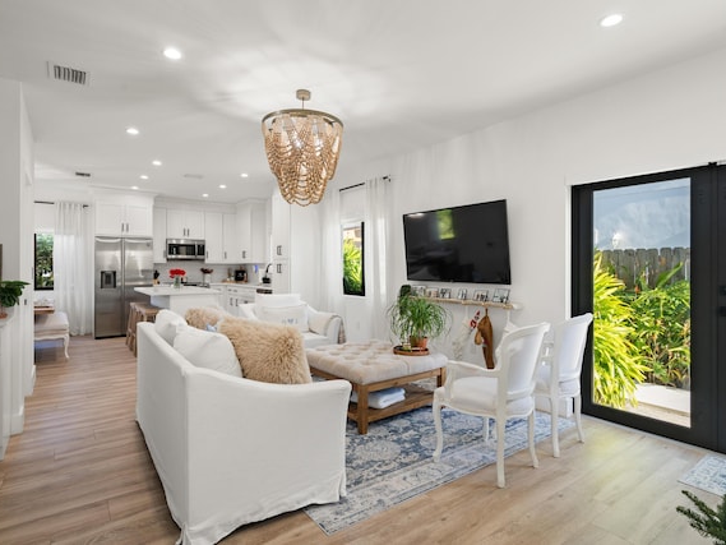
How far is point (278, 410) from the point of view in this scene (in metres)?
2.05

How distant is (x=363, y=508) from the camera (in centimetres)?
219

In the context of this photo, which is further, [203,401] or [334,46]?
[334,46]

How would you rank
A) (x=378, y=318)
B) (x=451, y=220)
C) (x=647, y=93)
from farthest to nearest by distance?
1. (x=378, y=318)
2. (x=451, y=220)
3. (x=647, y=93)

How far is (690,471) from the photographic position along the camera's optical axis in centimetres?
270

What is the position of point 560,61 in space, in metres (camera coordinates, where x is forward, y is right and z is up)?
(2.97, 1.38, 1.47)

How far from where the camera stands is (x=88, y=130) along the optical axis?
4268 millimetres

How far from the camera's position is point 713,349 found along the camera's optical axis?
3002mm

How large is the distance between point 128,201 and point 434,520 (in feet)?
24.6

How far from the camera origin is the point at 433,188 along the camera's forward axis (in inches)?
193

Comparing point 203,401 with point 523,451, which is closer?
point 203,401

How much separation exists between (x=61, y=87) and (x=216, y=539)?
3.47 metres

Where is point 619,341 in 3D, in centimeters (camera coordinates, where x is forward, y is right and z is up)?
(357, 215, -58)

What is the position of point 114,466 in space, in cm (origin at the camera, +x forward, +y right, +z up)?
(262, -160, -124)

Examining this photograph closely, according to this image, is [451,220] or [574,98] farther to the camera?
[451,220]

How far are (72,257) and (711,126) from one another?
8.88 m

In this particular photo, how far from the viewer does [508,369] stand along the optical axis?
2.45 metres

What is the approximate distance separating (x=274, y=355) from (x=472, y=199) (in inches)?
121

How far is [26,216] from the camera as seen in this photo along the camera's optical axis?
3664mm

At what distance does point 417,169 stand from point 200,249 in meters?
5.39

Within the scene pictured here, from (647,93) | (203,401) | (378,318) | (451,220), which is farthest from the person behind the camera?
(378,318)

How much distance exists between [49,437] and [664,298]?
4800 mm

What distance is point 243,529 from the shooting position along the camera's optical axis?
1999 millimetres
